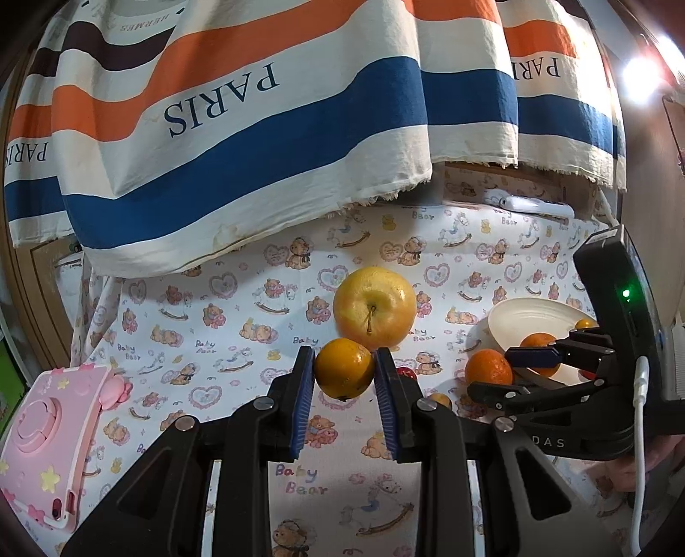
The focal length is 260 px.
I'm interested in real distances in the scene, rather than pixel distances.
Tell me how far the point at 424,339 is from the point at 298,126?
0.267 metres

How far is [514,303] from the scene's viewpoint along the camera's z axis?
0.312m

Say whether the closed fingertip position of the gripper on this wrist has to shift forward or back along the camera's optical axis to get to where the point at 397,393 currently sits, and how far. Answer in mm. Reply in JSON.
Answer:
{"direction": "back", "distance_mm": 49}

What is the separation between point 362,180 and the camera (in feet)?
0.650

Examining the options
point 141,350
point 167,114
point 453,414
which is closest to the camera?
point 453,414

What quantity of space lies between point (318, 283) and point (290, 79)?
230 millimetres

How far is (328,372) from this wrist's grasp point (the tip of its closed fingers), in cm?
2.3

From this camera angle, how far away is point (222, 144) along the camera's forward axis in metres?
0.207

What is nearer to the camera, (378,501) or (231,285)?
(378,501)

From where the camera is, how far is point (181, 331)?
0.968ft

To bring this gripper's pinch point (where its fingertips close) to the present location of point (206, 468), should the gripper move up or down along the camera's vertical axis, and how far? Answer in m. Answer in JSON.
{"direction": "down", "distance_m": 0.019}

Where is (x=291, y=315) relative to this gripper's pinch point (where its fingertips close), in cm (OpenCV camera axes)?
(-6.1, 0.2, 18.6)

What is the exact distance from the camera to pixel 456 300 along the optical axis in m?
0.337

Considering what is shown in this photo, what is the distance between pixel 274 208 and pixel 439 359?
226 mm

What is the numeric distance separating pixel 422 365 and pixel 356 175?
0.639ft

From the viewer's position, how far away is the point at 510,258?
32.2 cm

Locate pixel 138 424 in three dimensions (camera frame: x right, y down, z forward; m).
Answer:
(-0.196, 0.134, 0.171)

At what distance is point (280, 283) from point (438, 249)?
7.72 inches

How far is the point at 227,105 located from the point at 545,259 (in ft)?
1.573

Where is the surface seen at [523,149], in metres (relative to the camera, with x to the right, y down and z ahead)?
(0.288, -0.215, 0.300)

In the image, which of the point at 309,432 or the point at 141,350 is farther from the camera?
the point at 141,350

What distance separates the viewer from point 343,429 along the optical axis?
7.43 inches

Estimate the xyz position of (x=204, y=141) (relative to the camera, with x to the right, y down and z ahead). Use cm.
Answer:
(-13.5, -14.3, 20.5)

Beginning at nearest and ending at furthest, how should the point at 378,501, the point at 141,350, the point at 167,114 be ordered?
the point at 378,501
the point at 167,114
the point at 141,350

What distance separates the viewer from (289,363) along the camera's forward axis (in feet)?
0.884

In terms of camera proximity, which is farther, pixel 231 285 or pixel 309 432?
pixel 231 285

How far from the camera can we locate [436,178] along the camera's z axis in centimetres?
30.3
